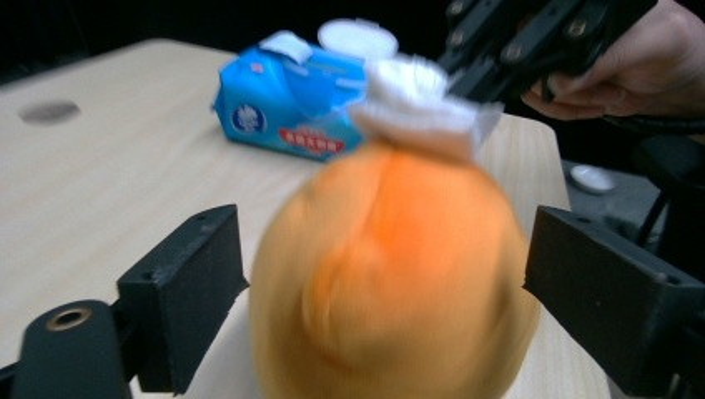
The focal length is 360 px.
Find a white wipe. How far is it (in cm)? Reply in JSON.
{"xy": [408, 112], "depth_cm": 12.5}
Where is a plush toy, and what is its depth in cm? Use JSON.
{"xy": [394, 311], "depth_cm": 9.8}
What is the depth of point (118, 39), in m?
1.16
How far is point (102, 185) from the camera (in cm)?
29.0
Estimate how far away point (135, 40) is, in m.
1.14
